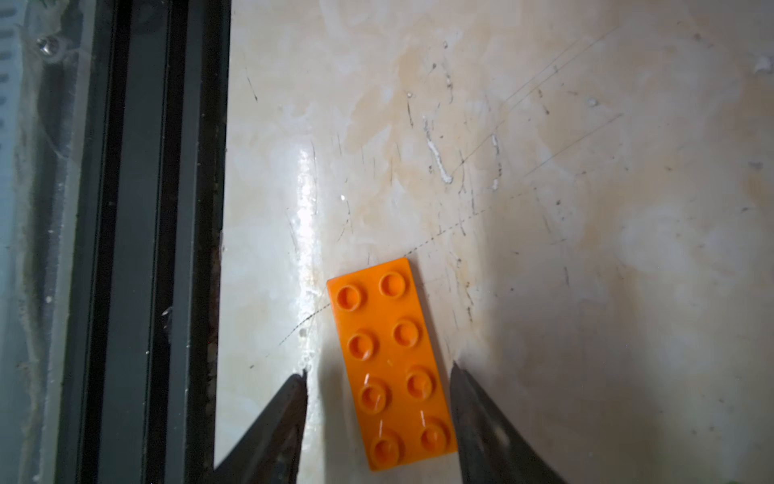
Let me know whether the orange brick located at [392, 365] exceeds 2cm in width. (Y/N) Y.
